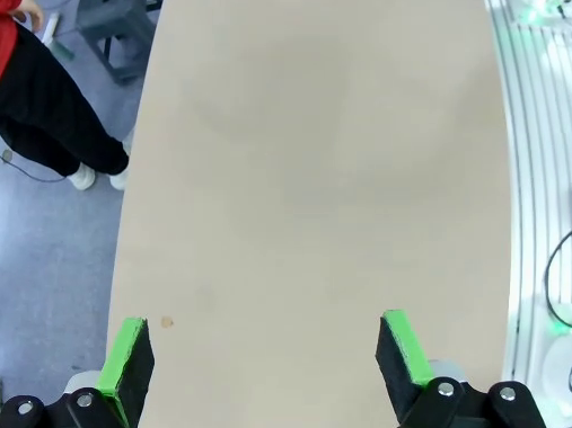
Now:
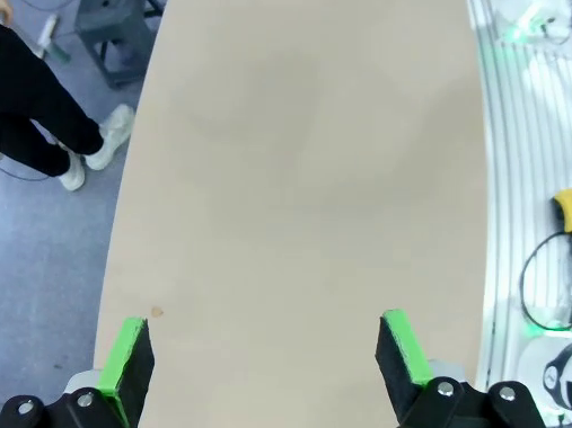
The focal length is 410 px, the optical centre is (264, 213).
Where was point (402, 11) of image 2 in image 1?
out of view
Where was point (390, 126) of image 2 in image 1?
[406, 118]
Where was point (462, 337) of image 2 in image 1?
[485, 342]
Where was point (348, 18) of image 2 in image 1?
[356, 4]
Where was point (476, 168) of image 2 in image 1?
[498, 161]
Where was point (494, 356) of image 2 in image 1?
[519, 356]
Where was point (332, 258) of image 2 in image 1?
[348, 262]
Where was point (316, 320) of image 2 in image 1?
[333, 328]
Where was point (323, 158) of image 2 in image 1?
[335, 155]
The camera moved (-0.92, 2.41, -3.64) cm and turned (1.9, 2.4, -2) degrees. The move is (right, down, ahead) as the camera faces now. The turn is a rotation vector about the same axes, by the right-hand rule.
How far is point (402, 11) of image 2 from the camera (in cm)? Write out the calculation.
In image 1: out of view, so can't triangulate
Depth ≈ 66.9 cm
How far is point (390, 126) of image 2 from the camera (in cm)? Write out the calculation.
In image 1: (406, 118)
Lens distortion: too large to triangulate
Depth ≈ 62.6 cm
